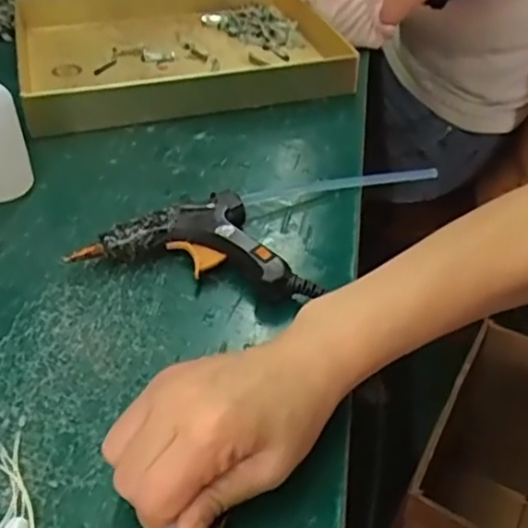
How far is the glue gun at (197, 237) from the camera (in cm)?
42.2
